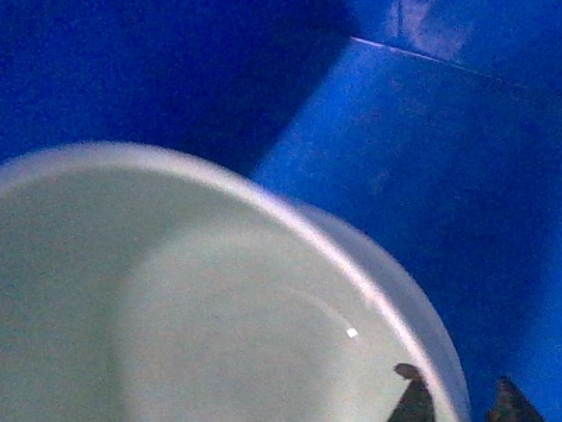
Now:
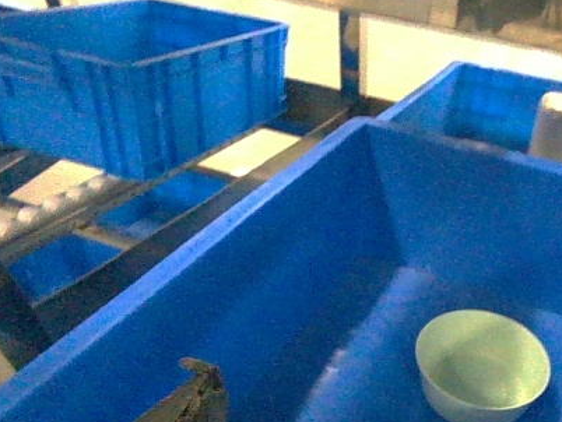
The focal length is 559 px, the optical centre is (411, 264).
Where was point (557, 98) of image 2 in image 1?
out of view
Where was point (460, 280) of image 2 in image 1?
[457, 57]
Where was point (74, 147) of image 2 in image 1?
out of view
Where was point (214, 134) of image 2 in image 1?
out of view
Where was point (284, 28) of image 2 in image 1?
out of view
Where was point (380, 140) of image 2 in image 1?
out of view
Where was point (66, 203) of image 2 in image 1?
out of view
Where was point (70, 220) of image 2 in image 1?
out of view
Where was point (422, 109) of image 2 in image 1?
out of view
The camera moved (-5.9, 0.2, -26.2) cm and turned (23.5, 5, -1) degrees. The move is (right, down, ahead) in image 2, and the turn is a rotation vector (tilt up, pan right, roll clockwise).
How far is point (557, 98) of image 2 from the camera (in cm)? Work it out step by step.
In image 1: out of view, so can't triangulate
Estimated depth ≈ 86.5 cm
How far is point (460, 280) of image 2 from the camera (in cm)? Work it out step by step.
In image 1: (457, 57)
Lens distortion: small
Corrected for the turn = (457, 57) rotated by (-23.5, -5, 1) degrees = (408, 296)
Parallax in x = 408 − 460 = -52 px
Pixels from centre = 408 − 411 = -3 px
Depth = (focal length × move right − pixels from centre × move ahead) / parallax = (559 × (-5.9) − (-3) × (-26.2)) / (-52) = (-3298.1 − 78.6) / (-52) = -3376.7 / (-52) = 64.9 cm
